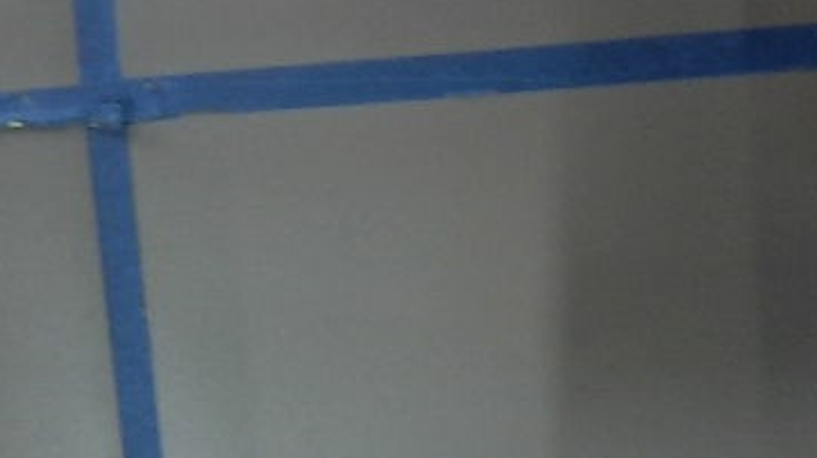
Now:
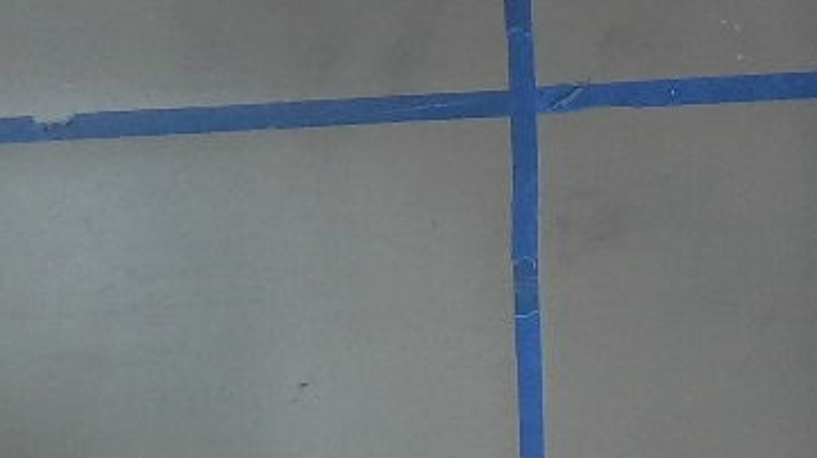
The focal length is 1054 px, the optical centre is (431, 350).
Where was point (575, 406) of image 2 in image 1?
out of view
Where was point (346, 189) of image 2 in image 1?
out of view
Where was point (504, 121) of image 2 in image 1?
out of view
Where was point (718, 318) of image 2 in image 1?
out of view
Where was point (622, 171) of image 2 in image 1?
out of view
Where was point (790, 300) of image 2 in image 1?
out of view
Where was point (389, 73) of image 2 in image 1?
out of view
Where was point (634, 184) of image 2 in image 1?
out of view
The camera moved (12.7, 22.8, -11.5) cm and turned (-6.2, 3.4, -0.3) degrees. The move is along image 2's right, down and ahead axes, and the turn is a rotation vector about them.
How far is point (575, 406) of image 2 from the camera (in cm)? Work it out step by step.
Match in image 1: out of view, so can't triangulate
Estimated depth ≈ 43.4 cm
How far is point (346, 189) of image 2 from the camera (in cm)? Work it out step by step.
Match in image 1: out of view, so can't triangulate
Estimated depth ≈ 41.4 cm
